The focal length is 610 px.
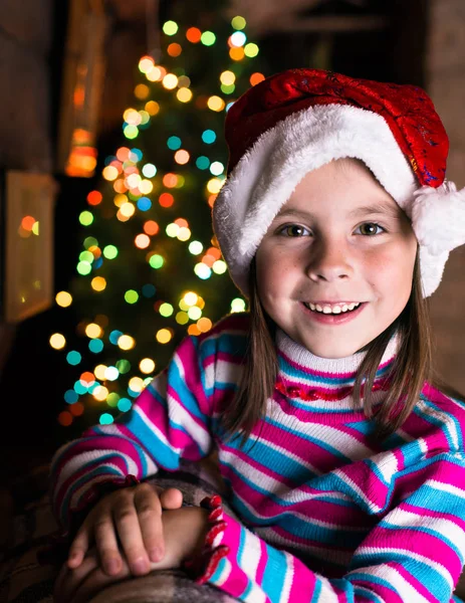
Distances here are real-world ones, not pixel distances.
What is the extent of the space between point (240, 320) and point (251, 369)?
17 cm

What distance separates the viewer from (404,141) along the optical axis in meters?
0.91

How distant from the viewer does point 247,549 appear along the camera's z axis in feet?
2.37

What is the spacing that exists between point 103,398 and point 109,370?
128mm

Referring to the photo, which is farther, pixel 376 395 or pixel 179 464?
pixel 179 464

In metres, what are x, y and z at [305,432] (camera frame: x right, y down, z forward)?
(0.12, 0.22, 1.02)

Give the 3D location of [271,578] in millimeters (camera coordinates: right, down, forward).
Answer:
(47, 330, 725)

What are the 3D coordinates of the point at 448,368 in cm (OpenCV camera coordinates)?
(96, 30, 270)

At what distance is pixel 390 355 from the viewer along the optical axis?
1019 mm

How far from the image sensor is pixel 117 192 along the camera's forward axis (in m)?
2.41

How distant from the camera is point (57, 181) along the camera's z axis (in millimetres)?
3205

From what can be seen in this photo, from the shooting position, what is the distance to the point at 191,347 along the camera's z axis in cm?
119

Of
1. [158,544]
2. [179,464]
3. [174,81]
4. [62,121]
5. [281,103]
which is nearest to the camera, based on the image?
[158,544]

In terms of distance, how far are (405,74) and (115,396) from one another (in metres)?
2.39

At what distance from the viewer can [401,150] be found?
915mm

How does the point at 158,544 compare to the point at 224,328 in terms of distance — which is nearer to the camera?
the point at 158,544

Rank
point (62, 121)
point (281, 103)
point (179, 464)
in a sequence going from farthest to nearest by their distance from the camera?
point (62, 121) → point (179, 464) → point (281, 103)

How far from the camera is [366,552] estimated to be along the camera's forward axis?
810 mm

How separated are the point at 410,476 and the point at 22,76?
2.36 metres

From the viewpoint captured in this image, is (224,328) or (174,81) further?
(174,81)

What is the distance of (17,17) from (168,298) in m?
1.26

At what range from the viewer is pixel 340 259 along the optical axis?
911 millimetres

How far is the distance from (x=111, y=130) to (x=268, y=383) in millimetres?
3081
